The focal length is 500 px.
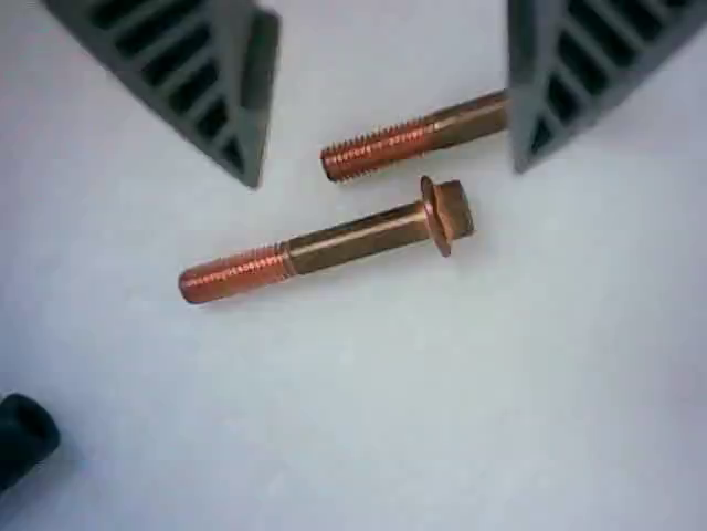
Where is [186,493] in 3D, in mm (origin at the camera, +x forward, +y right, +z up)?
(286, -95, -130)

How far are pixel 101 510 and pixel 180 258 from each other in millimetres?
152

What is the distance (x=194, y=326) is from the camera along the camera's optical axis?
301mm

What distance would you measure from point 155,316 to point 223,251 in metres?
0.057

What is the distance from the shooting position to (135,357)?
0.300m

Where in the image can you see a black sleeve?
[21,436]

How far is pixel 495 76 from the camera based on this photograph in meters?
0.311

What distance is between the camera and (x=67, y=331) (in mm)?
306

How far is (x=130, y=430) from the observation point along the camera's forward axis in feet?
0.964

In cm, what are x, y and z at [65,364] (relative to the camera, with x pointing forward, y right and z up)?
(30.3, -17.4, -6.0)

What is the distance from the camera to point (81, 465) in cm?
29.3

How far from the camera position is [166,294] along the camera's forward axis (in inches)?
12.00

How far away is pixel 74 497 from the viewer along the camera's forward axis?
0.952 feet

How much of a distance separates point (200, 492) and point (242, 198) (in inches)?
6.84

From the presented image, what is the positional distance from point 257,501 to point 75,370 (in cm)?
13.5
